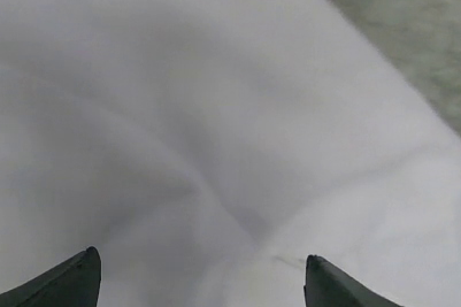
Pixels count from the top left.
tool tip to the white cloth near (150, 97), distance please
About 6.9 centimetres.
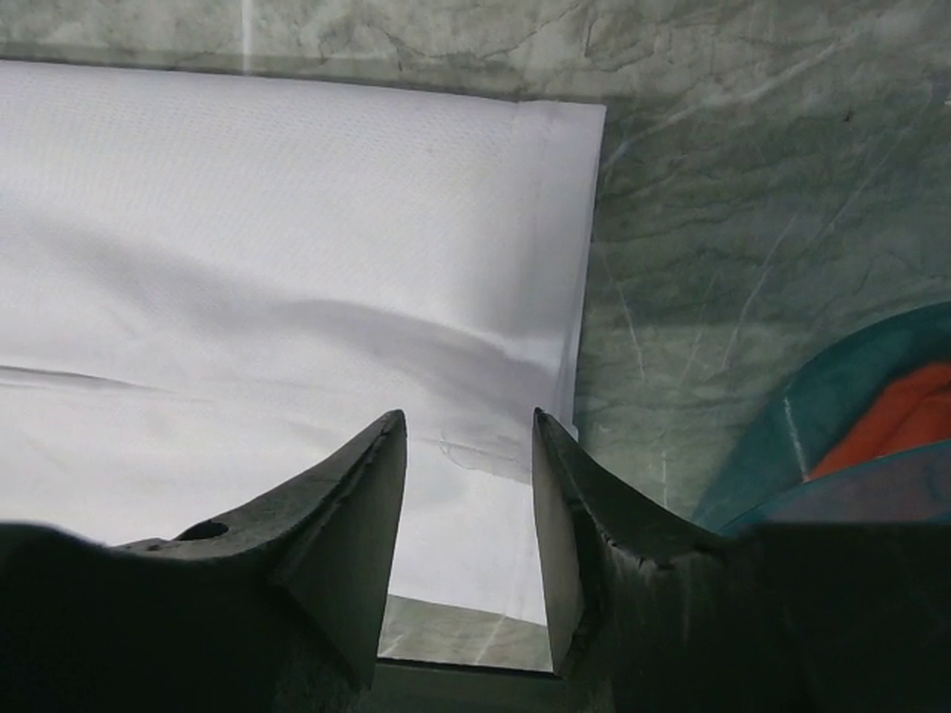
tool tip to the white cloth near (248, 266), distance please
About 8.2 centimetres.
